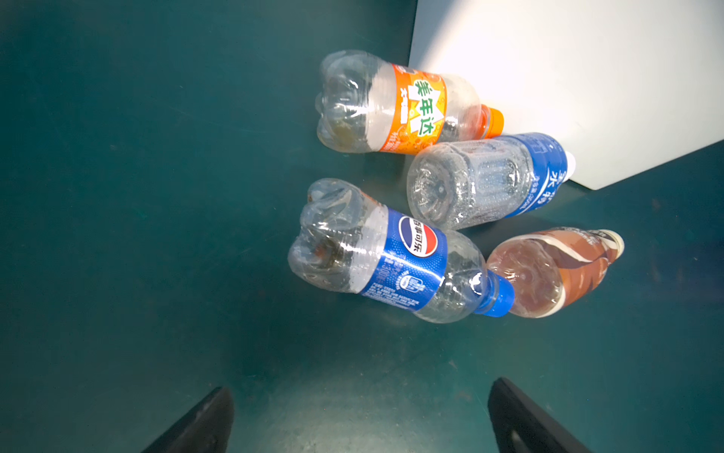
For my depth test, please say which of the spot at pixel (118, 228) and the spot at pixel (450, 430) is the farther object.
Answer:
The spot at pixel (450, 430), I'd say.
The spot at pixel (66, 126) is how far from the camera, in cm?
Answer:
About 15.5 cm.
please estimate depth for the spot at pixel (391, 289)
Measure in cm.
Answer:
The camera is 14.6 cm from the spot at pixel (391, 289).
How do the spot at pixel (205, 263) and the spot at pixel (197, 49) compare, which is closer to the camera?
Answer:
I'd say the spot at pixel (205, 263).
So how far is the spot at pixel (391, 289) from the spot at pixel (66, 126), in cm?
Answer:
Straight line: 21.9 cm.
